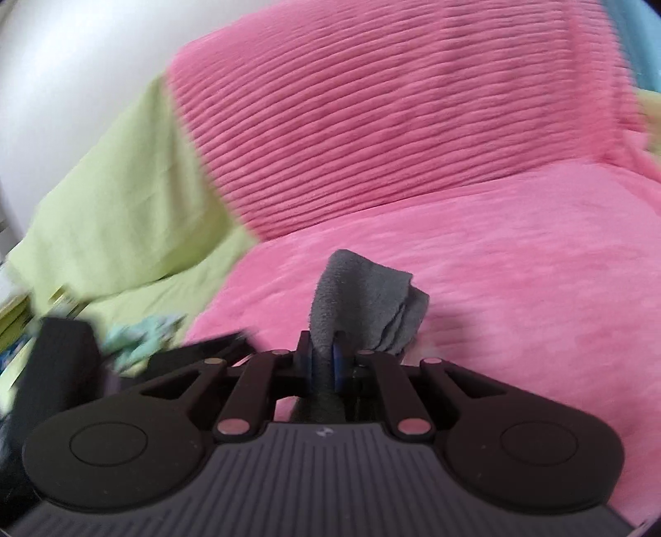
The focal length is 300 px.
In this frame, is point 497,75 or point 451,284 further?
point 497,75

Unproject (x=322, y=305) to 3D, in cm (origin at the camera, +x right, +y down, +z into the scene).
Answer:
(-0.3, 1.6, 14.1)

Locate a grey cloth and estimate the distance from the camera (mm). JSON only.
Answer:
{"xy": [367, 298], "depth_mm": 160}

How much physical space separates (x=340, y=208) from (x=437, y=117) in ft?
0.729

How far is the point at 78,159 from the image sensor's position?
67.6cm

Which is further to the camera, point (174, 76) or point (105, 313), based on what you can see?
point (105, 313)

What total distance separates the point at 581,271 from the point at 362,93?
0.376m

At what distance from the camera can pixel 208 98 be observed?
458 mm

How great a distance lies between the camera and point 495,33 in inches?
11.67

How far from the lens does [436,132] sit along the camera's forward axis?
0.409 m

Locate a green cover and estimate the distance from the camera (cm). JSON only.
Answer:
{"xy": [123, 198], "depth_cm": 60.9}

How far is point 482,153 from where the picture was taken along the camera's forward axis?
15.85 inches

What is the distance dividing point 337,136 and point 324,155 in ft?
0.130

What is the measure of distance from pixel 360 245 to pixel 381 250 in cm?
4.3

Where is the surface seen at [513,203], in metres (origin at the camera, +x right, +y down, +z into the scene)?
(0.247, -0.088, 0.354)

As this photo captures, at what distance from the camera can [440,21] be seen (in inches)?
12.48

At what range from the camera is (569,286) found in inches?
8.58

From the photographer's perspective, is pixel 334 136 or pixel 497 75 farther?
pixel 334 136

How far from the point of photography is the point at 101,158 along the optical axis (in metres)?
0.578
